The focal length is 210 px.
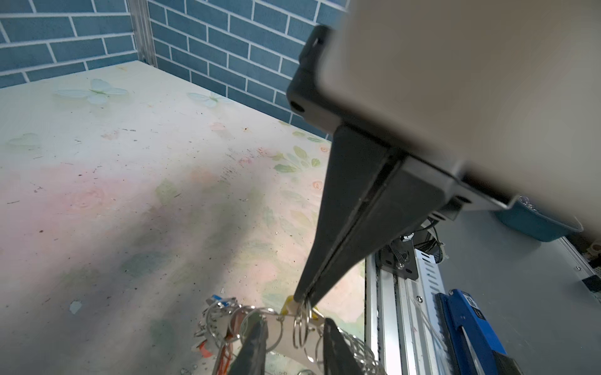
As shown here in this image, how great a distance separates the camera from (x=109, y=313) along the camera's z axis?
0.694 feet

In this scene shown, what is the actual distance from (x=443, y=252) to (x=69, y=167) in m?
0.642

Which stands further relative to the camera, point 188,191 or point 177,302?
point 188,191

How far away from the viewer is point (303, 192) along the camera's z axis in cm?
41.5

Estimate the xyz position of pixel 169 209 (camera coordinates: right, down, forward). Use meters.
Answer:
(-0.180, 0.005, 0.309)

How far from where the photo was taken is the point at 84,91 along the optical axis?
442 millimetres

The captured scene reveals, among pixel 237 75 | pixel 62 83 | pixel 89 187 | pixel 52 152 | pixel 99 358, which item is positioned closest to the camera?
pixel 99 358

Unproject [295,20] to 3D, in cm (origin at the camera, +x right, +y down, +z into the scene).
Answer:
(0.9, -41.4, 50.5)

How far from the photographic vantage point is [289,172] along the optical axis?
0.443 meters

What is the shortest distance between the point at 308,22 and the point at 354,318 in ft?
1.943

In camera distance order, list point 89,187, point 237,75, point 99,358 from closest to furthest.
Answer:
point 99,358, point 89,187, point 237,75

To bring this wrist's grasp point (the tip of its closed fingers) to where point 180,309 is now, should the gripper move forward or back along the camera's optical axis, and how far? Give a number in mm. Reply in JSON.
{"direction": "forward", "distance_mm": 136}

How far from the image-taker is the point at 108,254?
0.247m

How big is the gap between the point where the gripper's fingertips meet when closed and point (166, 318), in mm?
193

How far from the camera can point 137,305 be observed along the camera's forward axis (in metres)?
0.223

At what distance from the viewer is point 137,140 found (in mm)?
387

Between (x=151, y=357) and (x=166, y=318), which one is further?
(x=166, y=318)

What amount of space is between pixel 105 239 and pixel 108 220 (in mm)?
29

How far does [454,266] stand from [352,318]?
0.824 feet

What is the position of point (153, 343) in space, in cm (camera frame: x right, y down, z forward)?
(-13.5, 12.6, 20.5)

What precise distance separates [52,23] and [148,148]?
0.348m

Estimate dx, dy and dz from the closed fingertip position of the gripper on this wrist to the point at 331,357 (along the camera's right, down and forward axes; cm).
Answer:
(1.4, -0.3, -2.4)

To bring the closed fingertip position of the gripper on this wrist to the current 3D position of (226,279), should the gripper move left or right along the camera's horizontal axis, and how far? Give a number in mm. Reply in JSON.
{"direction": "left", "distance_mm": 81}

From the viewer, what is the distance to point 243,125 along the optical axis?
523mm

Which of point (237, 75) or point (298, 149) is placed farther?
point (237, 75)

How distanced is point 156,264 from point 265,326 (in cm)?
22.6

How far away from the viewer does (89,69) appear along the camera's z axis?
0.523 metres
